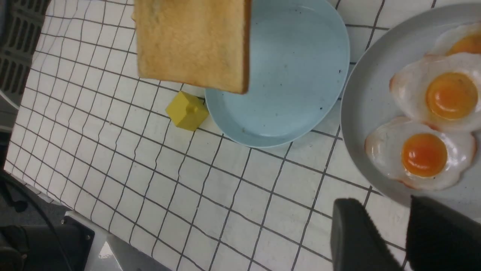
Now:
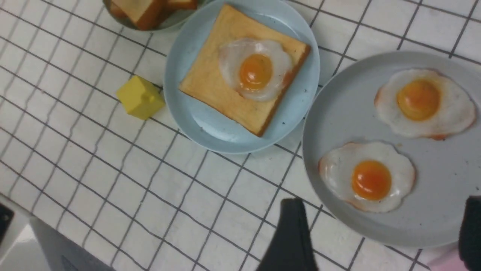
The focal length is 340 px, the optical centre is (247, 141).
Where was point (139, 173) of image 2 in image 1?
[193, 180]
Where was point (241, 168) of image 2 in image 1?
[284, 161]
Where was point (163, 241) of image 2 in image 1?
[219, 243]
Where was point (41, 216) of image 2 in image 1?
[116, 233]
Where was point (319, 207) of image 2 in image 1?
[368, 188]
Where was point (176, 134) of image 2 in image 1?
[221, 138]
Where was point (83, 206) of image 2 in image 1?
[149, 218]
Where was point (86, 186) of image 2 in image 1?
[151, 200]
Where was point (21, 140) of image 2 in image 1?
[97, 168]
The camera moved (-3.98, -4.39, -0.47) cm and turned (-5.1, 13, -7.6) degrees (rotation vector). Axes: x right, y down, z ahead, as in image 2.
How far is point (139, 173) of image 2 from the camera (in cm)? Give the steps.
Same point in image 1: (193, 180)
Lens distortion: small
Corrected for the turn = (193, 180) rotated by (5.1, -13, 7.6) degrees = (107, 138)
Shift in y = 138 - 173 = -35 px
Pixels from centre = 138 - 141 = -3 px
Depth = (focal length * move down - pixels from centre * move ahead) / shift = (340 * (-4.39) - (-3) * (-0.47)) / (-35) = (-1492.6 - 1.41) / (-35) = -1494.01 / (-35) = 42.7 cm
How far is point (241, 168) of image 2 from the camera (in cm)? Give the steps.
Same point in image 1: (284, 161)
Lens distortion: small
Corrected for the turn = (284, 161) rotated by (5.1, -13, 7.6) degrees = (206, 130)
Shift in y = 130 - 168 = -38 px
Pixels from centre = 130 - 141 = -11 px
Depth = (focal length * move down - pixels from centre * move ahead) / shift = (340 * (-4.39) - (-11) * (-0.47)) / (-38) = (-1492.6 - 5.17) / (-38) = -1497.77 / (-38) = 39.4 cm
